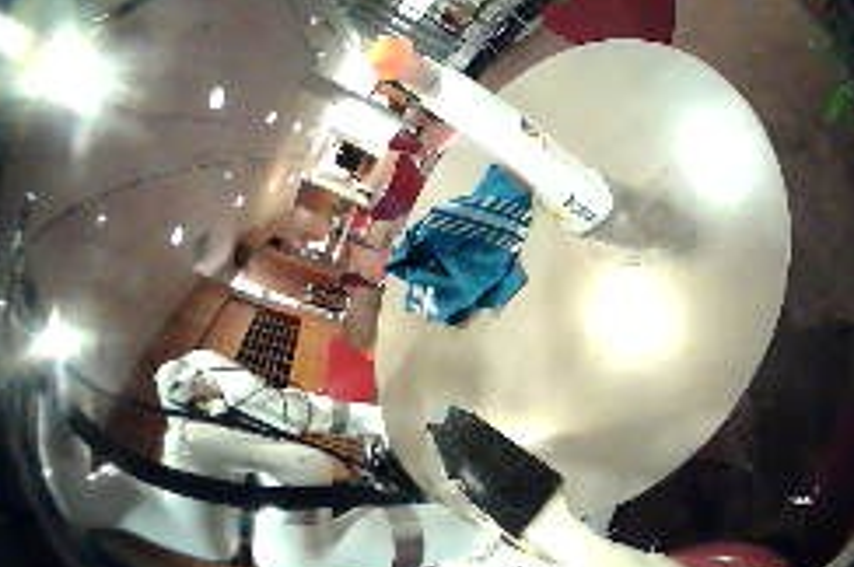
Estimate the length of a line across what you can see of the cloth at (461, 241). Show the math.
Real size: about 17.1 cm
Edges: (436, 208), (507, 303)
Apparent size = sqrt((507 - 436)^2 + (303 - 208)^2) = 119 px
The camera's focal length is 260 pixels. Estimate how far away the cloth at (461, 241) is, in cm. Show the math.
Depth = focal length * real size / apparent size = 260 * 17.1 / 119 = 37.4 cm
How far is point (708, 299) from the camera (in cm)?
16.6
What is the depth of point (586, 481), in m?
0.202
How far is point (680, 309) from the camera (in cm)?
18.5
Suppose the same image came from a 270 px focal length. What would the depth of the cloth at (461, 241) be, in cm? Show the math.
Depth = focal length * real size / apparent size = 270 * 17.1 / 119 = 38.8 cm
